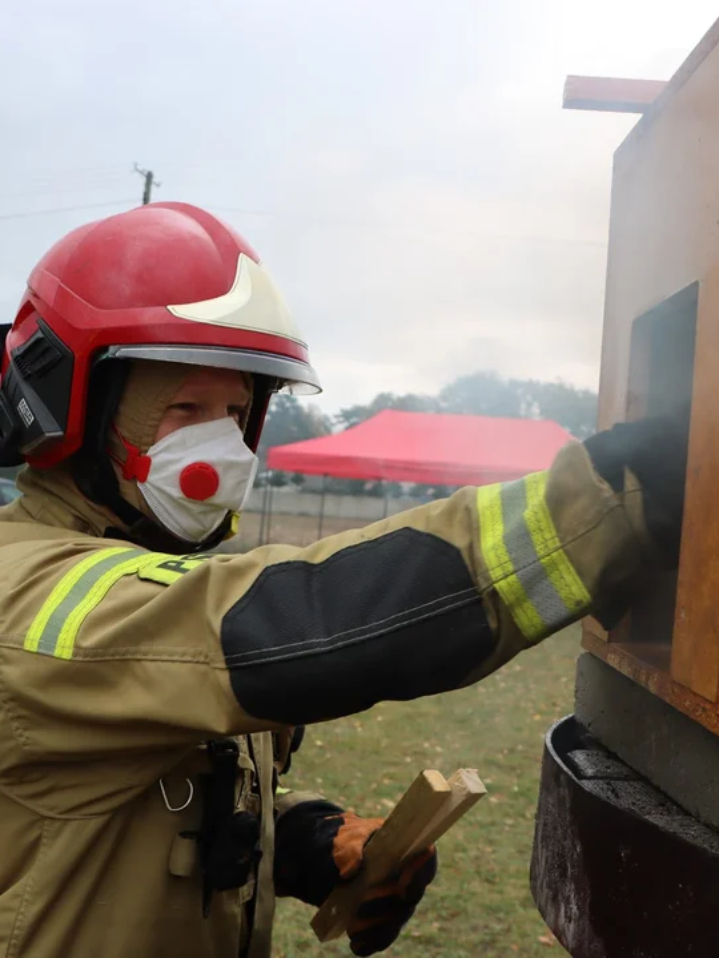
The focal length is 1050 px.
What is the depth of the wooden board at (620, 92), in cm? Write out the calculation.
Edges: (562, 90), (659, 96)
Real size ≈ 16.0 cm
Size in pixels = √((659 - 562)² + (96 - 90)²) = 97 px
Distance from the camera = focal length · real size / size in pixels = 1050 · 16.0 / 97 = 173.2 cm
